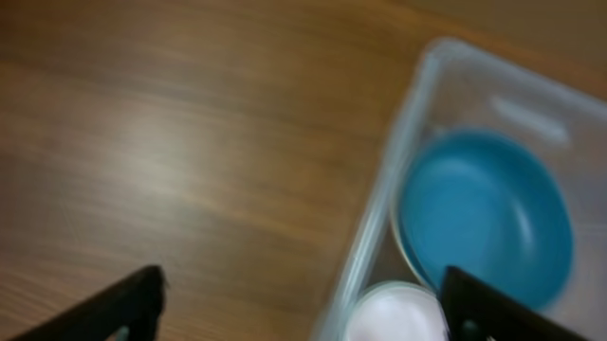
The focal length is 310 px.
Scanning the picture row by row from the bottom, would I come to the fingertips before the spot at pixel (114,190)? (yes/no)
yes
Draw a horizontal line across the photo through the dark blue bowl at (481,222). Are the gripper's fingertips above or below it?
below
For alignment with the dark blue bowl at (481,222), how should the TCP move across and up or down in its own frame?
right 21.8 centimetres / down 14.9 centimetres
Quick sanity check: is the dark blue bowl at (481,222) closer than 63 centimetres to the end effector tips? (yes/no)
yes
